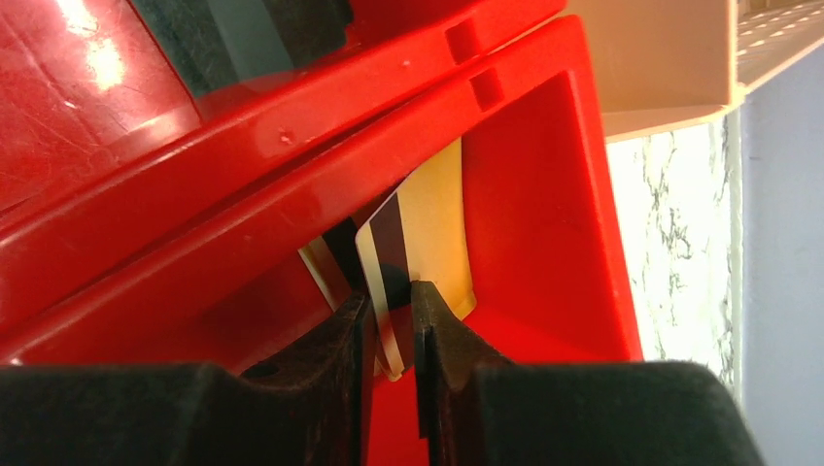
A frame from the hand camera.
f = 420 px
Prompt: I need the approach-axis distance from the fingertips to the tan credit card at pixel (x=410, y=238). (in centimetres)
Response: It's 1.5 cm.

